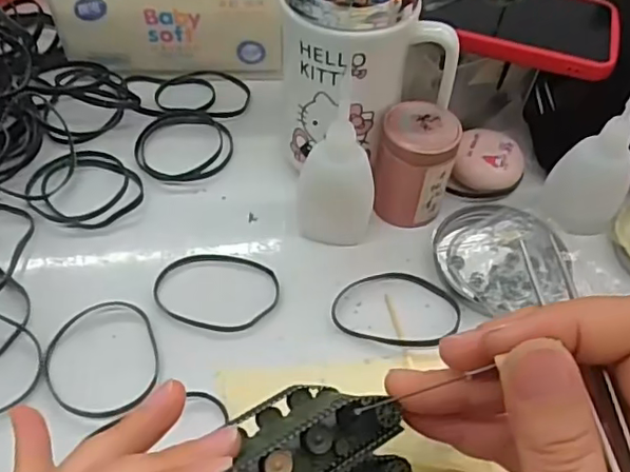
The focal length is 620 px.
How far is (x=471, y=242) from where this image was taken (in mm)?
372

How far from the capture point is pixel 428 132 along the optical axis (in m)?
0.347

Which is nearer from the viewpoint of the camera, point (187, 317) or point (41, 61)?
point (187, 317)

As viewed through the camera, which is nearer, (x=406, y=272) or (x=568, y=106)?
(x=406, y=272)

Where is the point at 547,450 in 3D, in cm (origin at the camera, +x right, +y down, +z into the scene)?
(5.6, 5.2, 14.9)

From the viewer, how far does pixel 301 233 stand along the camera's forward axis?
1.227 ft

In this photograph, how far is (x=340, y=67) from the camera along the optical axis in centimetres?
32.8

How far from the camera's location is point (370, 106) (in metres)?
0.358

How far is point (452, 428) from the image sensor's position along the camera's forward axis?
0.190 m

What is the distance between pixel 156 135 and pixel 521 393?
0.332 meters

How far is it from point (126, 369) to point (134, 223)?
9.7 cm

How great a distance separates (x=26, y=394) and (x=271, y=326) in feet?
0.406

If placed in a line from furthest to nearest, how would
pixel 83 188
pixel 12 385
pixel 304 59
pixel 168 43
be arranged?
pixel 168 43 → pixel 83 188 → pixel 304 59 → pixel 12 385

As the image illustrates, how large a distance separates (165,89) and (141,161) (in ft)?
0.239

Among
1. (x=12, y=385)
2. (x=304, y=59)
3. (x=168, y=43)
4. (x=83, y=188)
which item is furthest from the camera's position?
(x=168, y=43)

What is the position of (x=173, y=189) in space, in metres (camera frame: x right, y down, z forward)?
(-0.090, -0.030, 0.398)

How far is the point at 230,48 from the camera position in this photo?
0.453 m

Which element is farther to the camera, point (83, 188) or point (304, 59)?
point (83, 188)

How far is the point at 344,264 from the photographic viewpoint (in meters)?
0.362

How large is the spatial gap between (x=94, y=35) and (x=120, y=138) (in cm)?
8.0

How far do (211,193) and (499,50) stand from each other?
7.75 inches

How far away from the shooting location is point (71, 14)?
1.384 feet

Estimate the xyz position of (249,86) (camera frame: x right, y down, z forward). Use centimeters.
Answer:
(-4.8, -11.0, 46.1)
